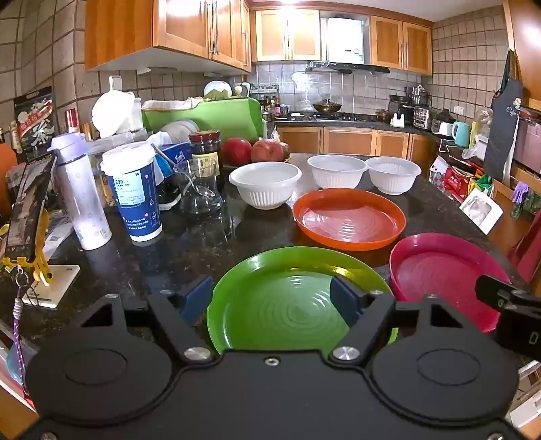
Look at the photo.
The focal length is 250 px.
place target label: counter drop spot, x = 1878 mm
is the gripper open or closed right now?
The gripper is open, with its two fingers apart.
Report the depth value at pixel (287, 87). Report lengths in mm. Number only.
2924
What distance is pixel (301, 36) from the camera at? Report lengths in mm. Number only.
2300
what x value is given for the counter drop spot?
The counter drop spot is given as x = 1878 mm.
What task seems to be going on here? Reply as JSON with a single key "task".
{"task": "handling or sorting plates and bowls on a kitchen counter"}
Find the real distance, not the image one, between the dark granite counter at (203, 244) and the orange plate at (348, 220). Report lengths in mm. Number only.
243
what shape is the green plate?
Round and shallow
